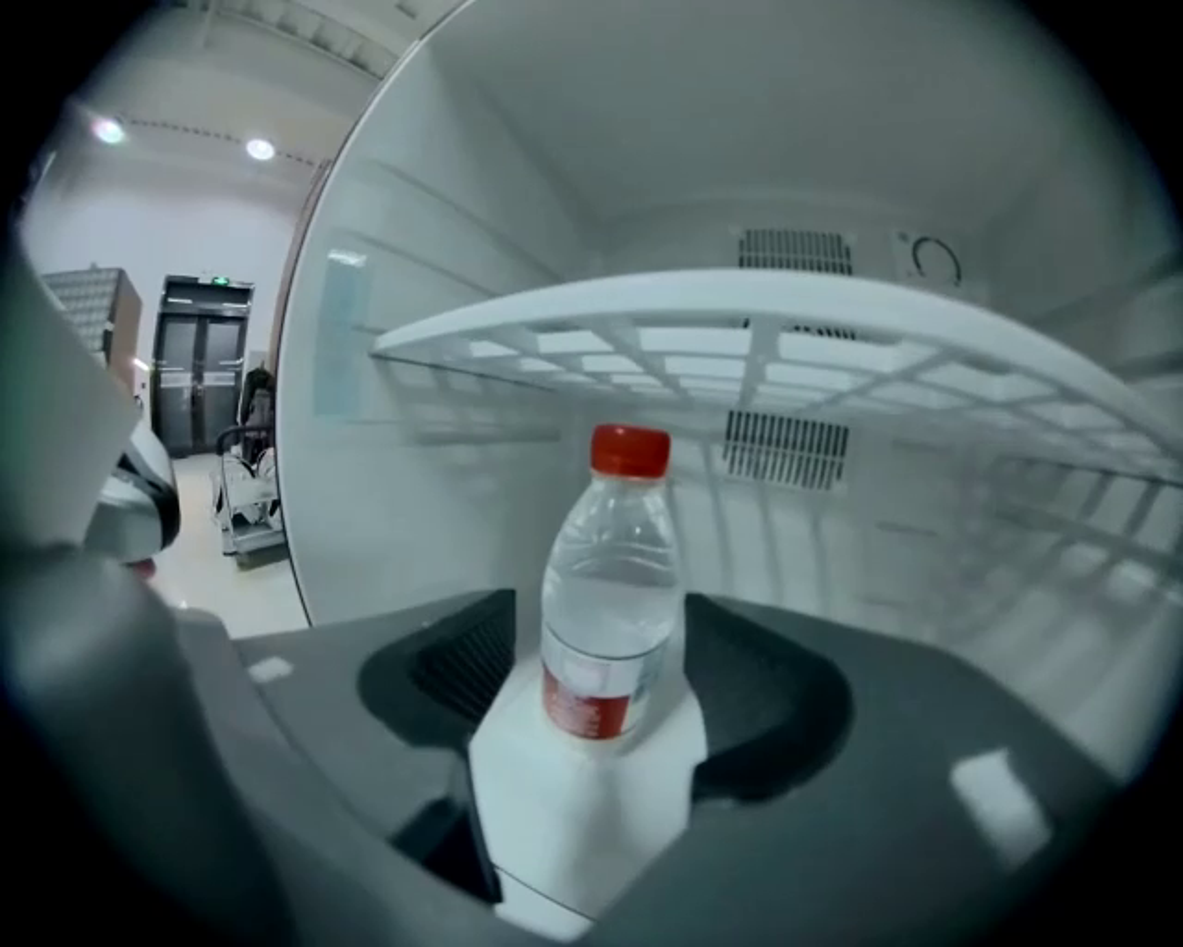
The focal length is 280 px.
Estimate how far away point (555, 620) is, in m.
0.106
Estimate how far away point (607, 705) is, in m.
0.100
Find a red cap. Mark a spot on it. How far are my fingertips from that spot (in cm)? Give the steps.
Where the fingertips would meet: pixel (578, 595), depth: about 10.7 cm
Red cap: pixel (621, 452), depth: about 10.2 cm
Forward = object depth - fingertip depth = 10.2 - 10.7 = -0.5 cm
Right of the fingertips: about 1.7 cm
Down from the fingertips: about -5.7 cm
Straight-line distance = sqrt(forward^2 + right^2 + down^2) = sqrt((-0.5)^2 + 1.7^2 + (-5.7)^2) = 6.0 cm
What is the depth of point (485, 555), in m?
0.174
